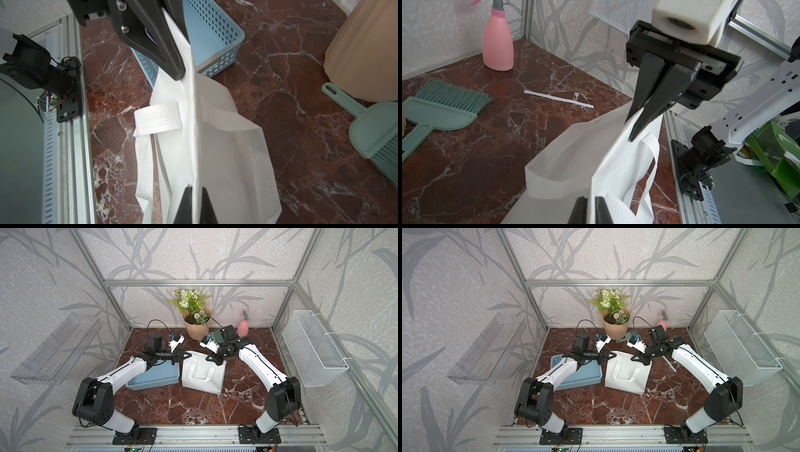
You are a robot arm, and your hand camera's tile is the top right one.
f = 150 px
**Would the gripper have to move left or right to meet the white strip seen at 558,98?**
left

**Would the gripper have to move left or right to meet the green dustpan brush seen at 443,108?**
left

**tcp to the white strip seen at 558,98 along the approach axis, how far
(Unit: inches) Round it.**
16 inches

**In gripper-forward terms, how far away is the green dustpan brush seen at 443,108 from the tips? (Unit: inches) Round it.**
9 inches

